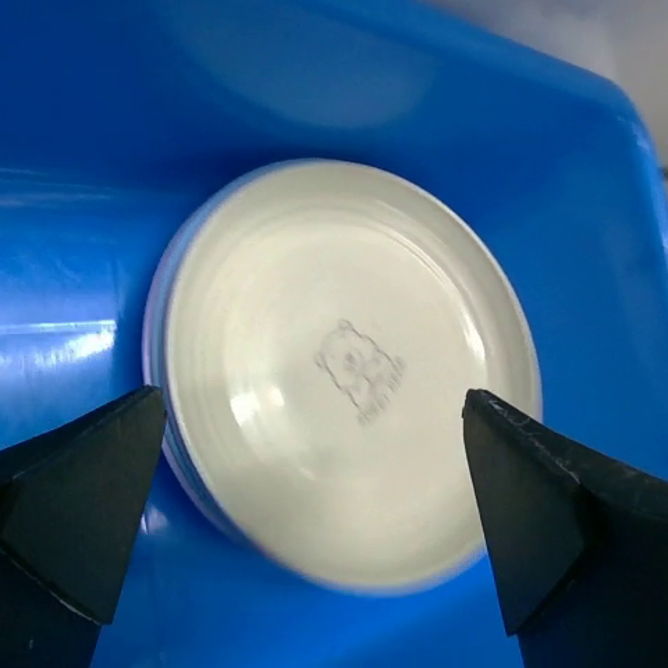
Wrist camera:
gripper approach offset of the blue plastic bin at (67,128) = 11 cm
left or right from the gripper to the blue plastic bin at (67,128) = left
